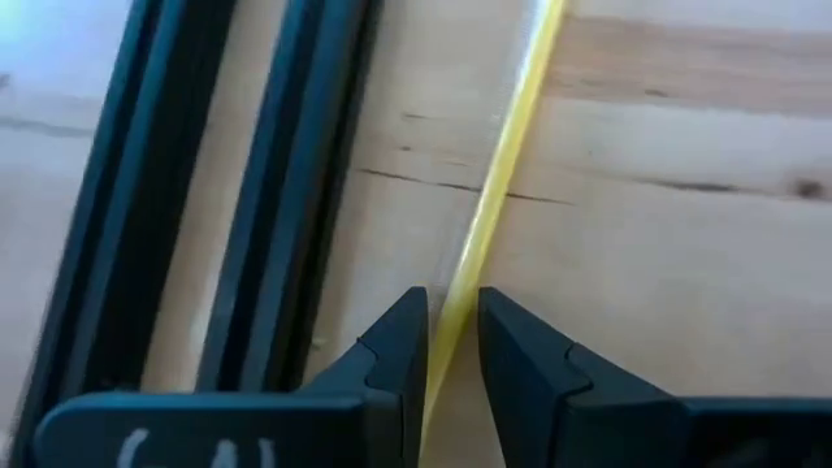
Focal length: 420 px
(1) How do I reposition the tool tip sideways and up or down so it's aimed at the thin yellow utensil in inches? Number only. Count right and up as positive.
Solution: [+0.0, +0.1]
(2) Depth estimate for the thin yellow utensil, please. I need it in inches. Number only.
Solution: 4.2
